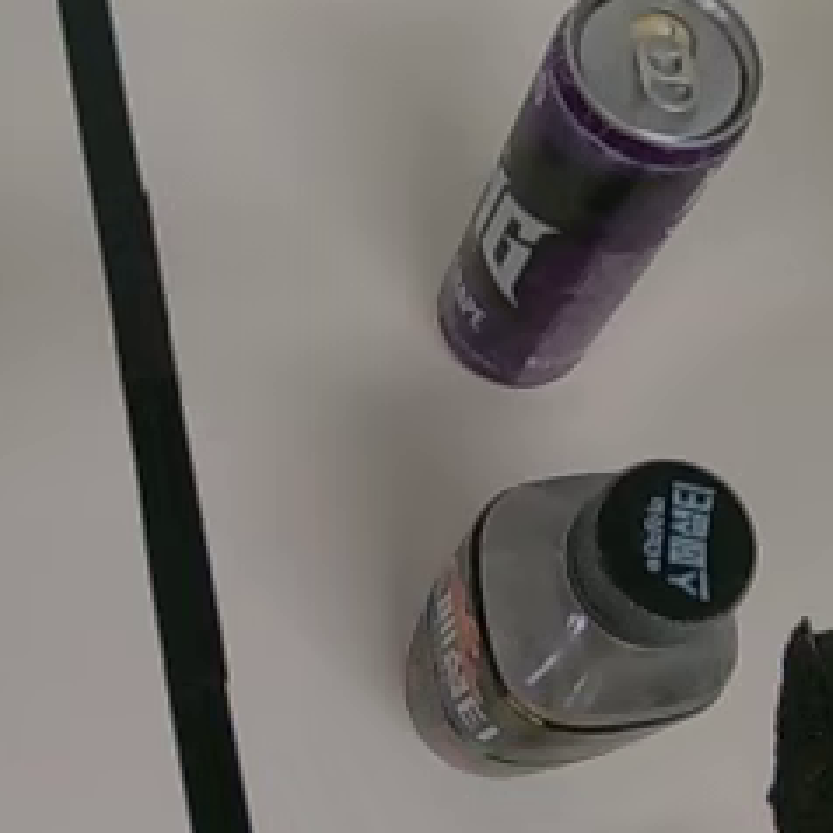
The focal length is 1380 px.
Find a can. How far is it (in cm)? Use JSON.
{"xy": [652, 75], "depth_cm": 35.7}
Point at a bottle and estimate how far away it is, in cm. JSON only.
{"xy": [572, 635], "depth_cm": 32.6}
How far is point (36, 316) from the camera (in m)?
0.47
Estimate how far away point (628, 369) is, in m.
0.50
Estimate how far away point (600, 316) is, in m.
0.45
